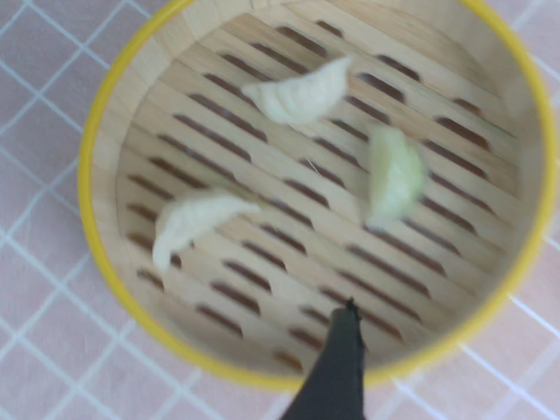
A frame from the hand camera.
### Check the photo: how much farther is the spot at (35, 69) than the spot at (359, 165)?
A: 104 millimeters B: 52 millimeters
B

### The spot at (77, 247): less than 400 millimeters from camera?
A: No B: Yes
B

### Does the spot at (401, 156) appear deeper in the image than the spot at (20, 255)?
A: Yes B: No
B

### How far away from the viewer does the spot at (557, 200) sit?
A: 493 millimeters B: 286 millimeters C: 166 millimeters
B

